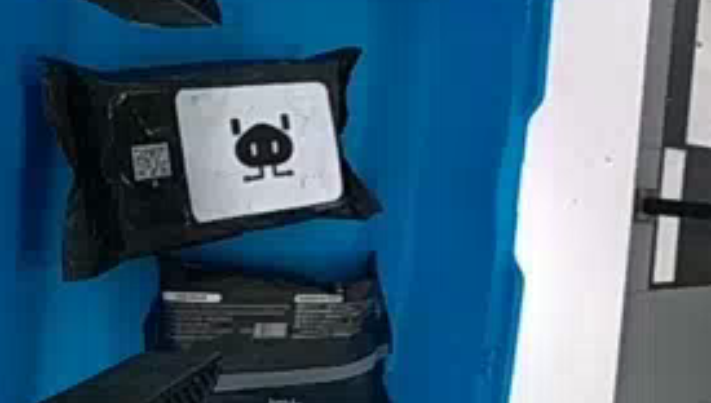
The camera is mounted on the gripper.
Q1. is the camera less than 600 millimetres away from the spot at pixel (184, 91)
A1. Yes

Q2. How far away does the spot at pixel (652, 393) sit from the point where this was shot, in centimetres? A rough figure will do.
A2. 162 centimetres

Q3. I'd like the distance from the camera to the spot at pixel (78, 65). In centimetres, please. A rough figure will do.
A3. 25 centimetres

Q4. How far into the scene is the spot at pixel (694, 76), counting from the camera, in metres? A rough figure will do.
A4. 1.59 metres

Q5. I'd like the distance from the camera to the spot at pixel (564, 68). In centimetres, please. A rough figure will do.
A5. 38 centimetres

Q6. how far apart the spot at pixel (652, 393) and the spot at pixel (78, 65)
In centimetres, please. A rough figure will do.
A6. 183 centimetres

